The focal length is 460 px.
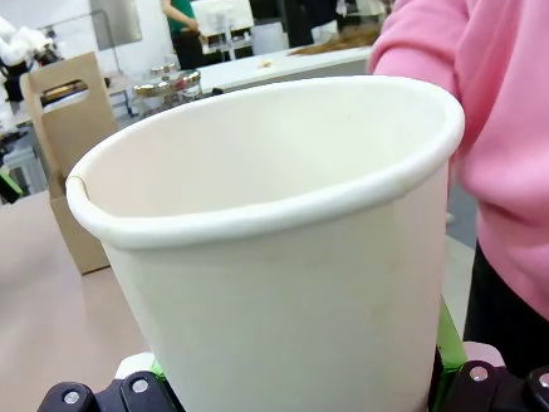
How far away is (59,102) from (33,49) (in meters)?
1.730

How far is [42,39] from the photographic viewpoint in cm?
188.8

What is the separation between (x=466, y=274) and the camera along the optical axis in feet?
5.770

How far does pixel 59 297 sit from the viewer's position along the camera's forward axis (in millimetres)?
444

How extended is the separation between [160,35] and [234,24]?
1.539m

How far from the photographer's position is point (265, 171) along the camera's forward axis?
13.9 centimetres

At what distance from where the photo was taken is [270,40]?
4715mm

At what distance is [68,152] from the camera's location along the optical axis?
19.47 inches

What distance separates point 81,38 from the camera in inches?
211.62

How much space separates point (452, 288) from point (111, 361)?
5.291ft

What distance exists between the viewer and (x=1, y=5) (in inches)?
189.49

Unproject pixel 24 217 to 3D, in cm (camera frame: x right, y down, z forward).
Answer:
(-40.8, 2.2, 67.3)

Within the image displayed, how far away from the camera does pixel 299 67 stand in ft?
5.142

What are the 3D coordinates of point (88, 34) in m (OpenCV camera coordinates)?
(-2.453, -2.234, 5.400)

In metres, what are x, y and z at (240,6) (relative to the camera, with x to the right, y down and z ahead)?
(-0.380, -2.189, 4.723)

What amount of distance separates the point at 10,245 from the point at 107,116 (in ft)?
0.848
